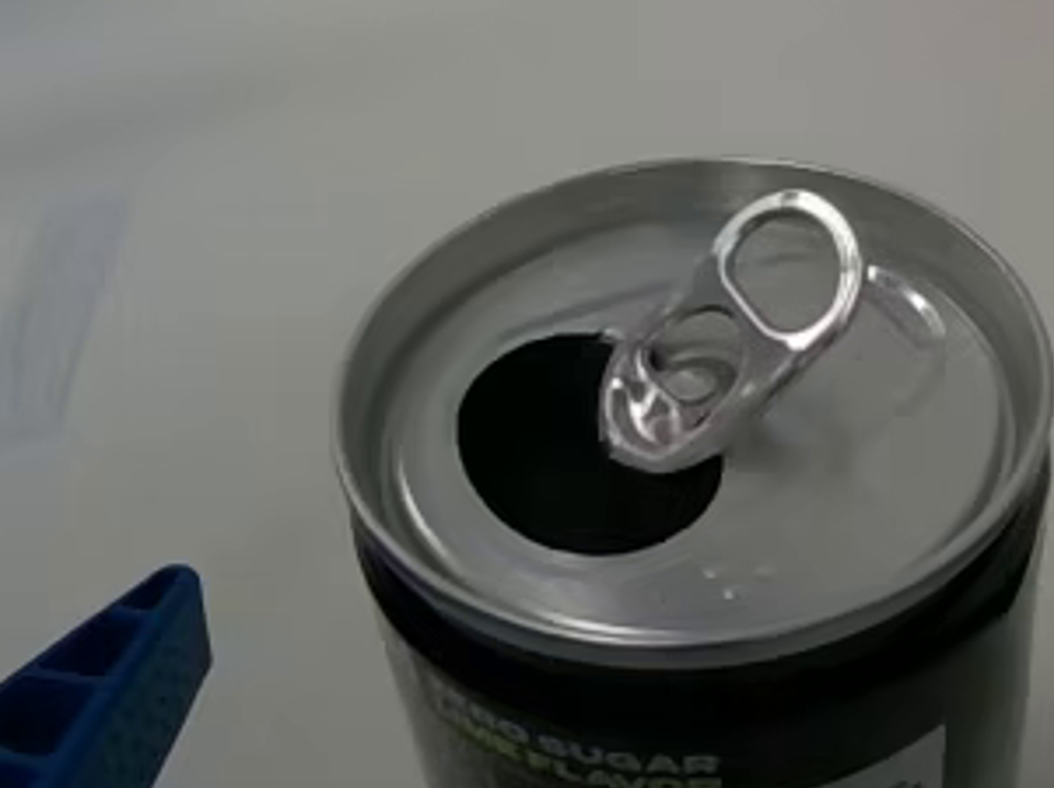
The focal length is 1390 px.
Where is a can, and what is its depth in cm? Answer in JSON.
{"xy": [705, 600], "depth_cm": 8.4}
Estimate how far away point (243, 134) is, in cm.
33.3
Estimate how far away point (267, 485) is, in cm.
23.4
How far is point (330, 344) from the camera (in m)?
0.265
